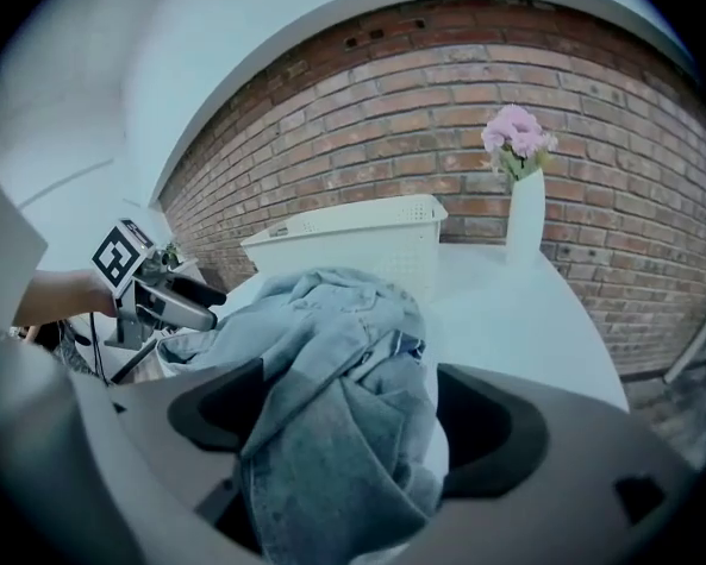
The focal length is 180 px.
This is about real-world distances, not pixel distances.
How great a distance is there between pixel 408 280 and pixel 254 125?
796 mm

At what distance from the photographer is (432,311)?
27.4cm

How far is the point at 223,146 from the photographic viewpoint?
23.75 inches

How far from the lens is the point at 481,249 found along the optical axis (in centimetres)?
40.0

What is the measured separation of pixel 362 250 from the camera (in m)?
0.236

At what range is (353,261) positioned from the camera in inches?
9.89

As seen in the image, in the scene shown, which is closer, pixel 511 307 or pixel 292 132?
pixel 511 307

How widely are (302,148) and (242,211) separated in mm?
484

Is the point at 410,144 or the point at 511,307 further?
the point at 410,144

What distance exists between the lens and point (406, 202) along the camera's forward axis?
0.392m

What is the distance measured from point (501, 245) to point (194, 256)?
2166mm

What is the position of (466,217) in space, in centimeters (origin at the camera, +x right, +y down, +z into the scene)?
(30.9, -17.8, 42.9)

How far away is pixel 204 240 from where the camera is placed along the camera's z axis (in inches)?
44.30

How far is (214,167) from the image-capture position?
0.691 m

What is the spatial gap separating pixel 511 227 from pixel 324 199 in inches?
21.17

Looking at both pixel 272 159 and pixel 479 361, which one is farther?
pixel 272 159

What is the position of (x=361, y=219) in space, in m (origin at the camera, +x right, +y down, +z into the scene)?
(0.021, -0.162, 0.445)
